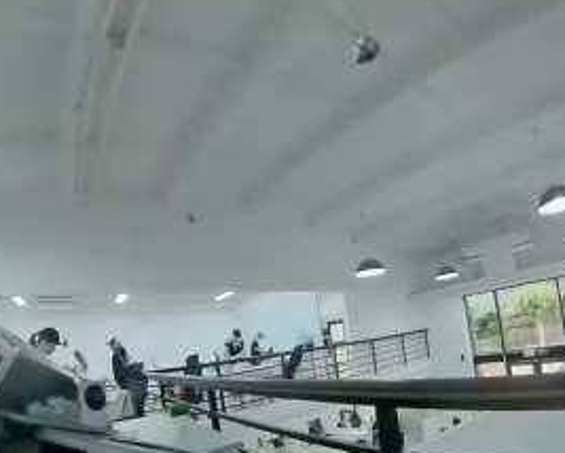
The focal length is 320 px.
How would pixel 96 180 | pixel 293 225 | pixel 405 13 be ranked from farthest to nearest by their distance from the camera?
pixel 293 225, pixel 96 180, pixel 405 13

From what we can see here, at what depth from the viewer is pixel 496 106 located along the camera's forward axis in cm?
333.5

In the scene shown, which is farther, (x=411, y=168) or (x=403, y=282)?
(x=403, y=282)

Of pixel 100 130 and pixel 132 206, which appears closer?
pixel 100 130

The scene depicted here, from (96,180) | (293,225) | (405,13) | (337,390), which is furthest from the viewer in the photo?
(293,225)

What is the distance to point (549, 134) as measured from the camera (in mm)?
3498

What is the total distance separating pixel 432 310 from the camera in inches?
235.59

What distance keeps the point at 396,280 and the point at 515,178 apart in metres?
2.997

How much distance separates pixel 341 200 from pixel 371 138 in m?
1.443

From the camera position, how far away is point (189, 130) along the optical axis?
12.150ft

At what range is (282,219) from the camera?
565.2cm

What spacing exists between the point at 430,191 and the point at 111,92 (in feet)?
15.136

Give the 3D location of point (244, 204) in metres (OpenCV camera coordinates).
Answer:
(-0.627, -0.370, 5.352)

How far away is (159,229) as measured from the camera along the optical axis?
4810 mm

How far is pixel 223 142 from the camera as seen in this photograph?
3999 millimetres

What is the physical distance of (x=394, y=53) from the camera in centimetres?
289.3

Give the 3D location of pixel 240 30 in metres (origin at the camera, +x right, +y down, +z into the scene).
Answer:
(-0.378, -1.654, 2.612)

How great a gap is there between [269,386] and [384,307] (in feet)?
17.224

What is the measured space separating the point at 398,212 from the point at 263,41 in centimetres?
393.1

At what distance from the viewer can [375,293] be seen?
6.115 metres

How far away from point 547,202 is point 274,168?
350.3 cm

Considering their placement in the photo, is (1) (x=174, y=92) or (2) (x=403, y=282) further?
(2) (x=403, y=282)

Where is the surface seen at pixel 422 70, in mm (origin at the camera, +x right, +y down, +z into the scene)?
(1368, -1654, 3051)
